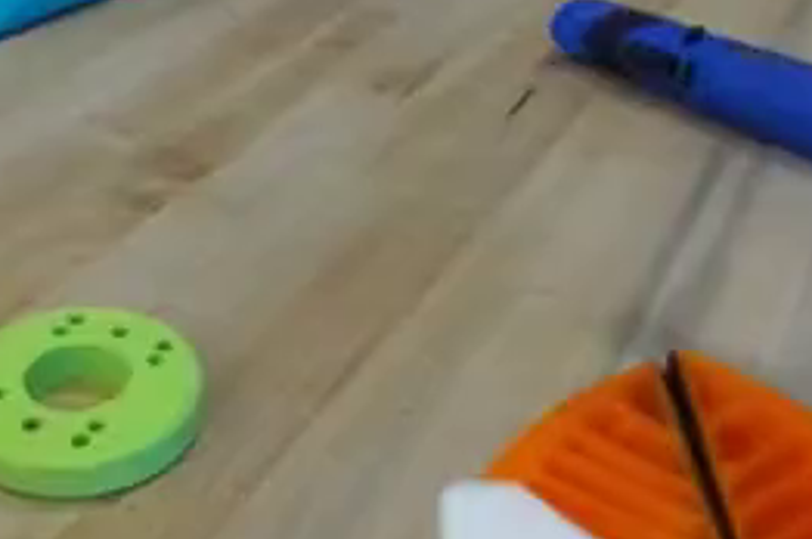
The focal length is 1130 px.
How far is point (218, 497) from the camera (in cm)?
39.1
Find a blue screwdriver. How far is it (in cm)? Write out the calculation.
Location: (782, 100)
Edge pixels: (719, 118), (743, 44)
Size in pixels = √((743 - 719)² + (118 - 44)²) = 78 px
Physical size ≈ 4.1 cm
Distance from the camera = focal length × physical size / size in pixels = 1130 × 4.1 / 78 = 59.4 cm
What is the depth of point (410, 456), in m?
0.413
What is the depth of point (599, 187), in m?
0.581
